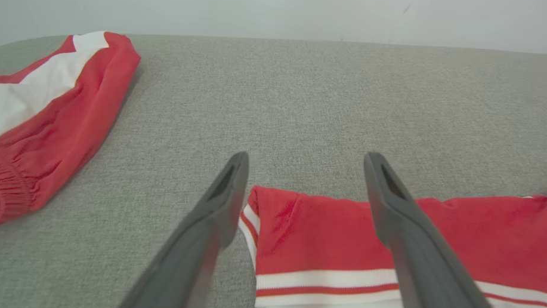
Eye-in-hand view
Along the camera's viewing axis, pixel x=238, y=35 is 55 centimetres out.
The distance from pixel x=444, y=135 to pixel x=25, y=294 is 31 centimetres.
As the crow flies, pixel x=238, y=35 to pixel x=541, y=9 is 63 centimetres.
